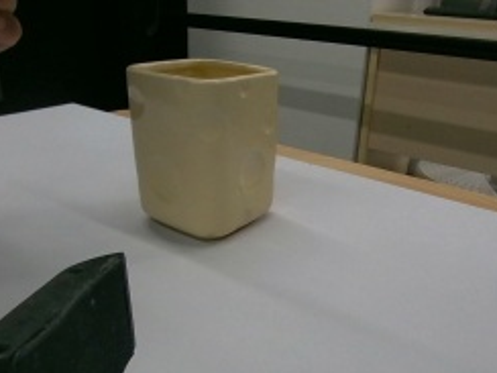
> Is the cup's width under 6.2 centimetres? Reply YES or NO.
NO.
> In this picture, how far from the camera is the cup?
I'd say 27.3 centimetres.
